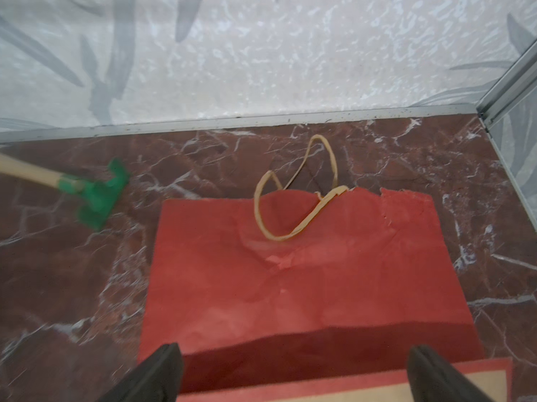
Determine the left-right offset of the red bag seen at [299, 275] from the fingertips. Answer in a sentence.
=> The left/right displacement of the red bag relative to the tool tip is 5 millimeters right.
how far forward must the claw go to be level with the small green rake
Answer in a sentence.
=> To be level with the small green rake, the gripper must still advance 196 millimeters.
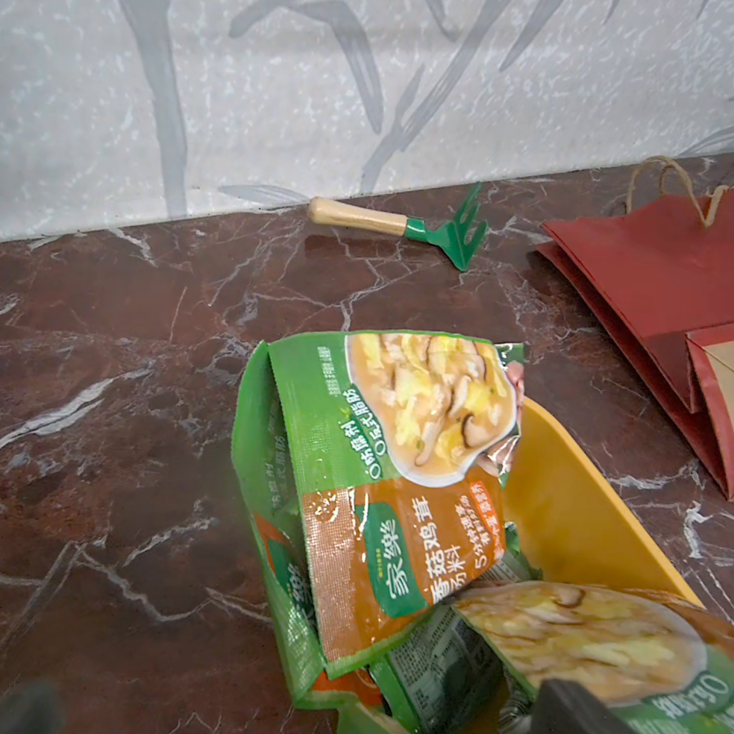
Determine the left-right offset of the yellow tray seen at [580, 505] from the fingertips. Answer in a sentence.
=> The left/right displacement of the yellow tray seen at [580, 505] relative to the tool tip is 148 millimeters right.
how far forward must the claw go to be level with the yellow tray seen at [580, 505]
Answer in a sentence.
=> To be level with the yellow tray seen at [580, 505], the gripper must still advance 152 millimeters.
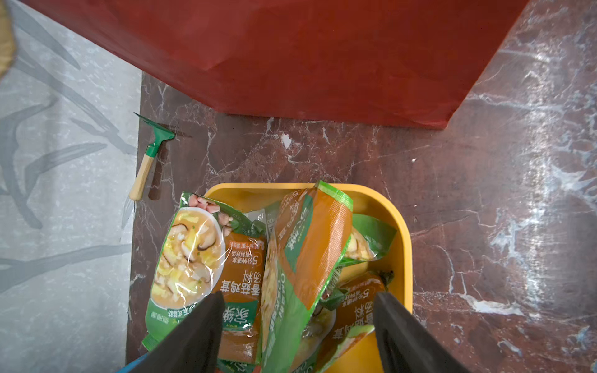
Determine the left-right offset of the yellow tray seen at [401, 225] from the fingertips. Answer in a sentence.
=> The left/right displacement of the yellow tray seen at [401, 225] relative to the tool tip is 81 millimeters right.
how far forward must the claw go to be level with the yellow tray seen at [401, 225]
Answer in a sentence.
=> To be level with the yellow tray seen at [401, 225], the gripper must still advance 70 millimeters.
